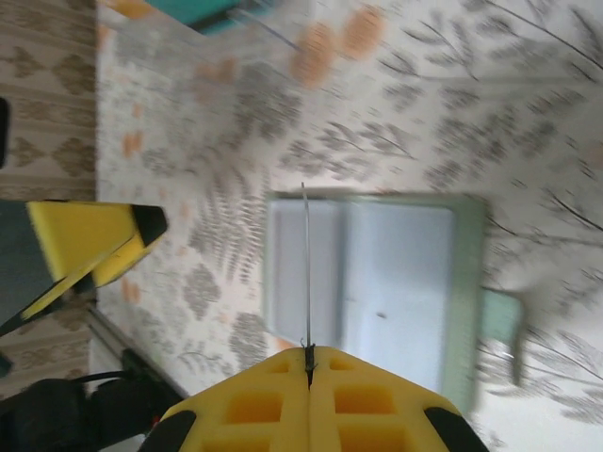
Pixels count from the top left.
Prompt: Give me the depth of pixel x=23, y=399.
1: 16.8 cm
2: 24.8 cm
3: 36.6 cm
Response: 3

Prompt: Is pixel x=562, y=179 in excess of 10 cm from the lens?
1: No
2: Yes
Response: 2

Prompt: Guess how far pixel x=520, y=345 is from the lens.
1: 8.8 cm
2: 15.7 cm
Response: 2

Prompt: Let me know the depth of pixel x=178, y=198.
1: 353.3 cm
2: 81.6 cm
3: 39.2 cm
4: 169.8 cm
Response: 3

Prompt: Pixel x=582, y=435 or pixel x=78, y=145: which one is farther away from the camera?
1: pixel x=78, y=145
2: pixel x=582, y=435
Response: 1

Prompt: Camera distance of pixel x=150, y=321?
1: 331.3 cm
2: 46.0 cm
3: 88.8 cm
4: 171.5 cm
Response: 2

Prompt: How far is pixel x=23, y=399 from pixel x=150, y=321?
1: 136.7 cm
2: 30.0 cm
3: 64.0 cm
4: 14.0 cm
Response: 4

